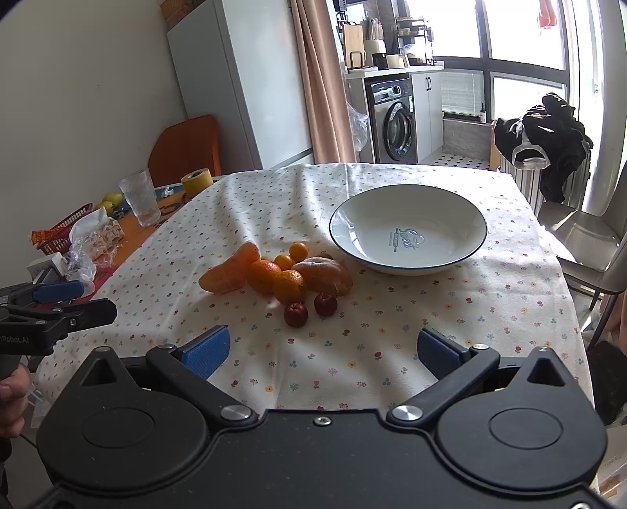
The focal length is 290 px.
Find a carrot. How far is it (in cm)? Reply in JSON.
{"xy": [231, 270], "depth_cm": 34.9}
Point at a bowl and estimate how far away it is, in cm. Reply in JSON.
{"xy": [407, 231], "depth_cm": 39.9}
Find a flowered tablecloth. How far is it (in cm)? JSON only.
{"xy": [242, 203], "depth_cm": 58.3}
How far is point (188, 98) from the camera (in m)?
1.22
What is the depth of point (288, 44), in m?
1.05
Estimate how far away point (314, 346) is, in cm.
28.0
